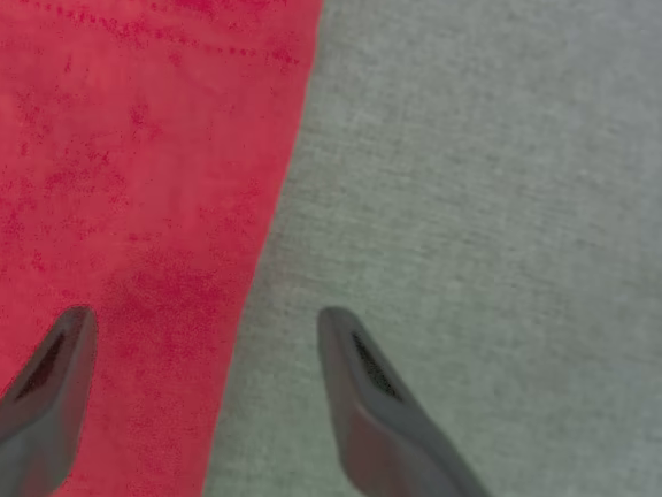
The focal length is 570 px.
distance from camera to point x=306, y=197, in cm?
Around 14cm.
I'd like the distance from the camera to point x=529, y=223. Answer in cm.
It's 16cm away.
How much distance separates the camera from point x=395, y=182, in cm?
Depth: 15cm.
